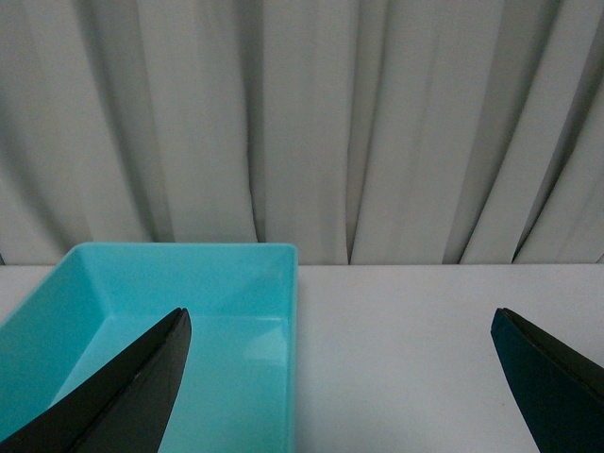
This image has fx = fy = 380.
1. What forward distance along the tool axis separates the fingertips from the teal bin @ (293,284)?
about 19.9 centimeters
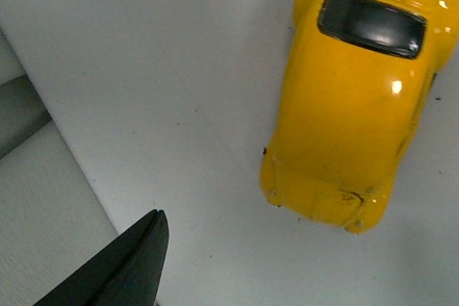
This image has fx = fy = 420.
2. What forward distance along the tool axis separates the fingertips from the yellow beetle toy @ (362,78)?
about 1.8 centimeters
